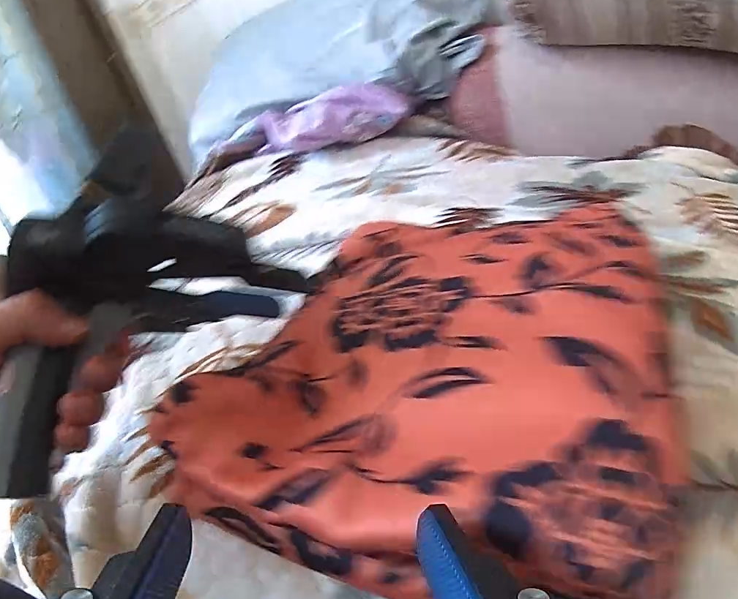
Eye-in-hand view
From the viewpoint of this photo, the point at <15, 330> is 0.151 metres away.
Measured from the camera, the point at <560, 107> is 0.573 metres away.
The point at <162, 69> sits 1.111 metres from the camera.
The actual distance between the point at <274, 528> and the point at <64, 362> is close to 0.120 metres.
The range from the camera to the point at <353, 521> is 0.140 metres.
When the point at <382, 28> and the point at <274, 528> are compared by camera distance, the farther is the point at <382, 28>.
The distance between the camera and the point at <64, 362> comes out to 0.167 metres.
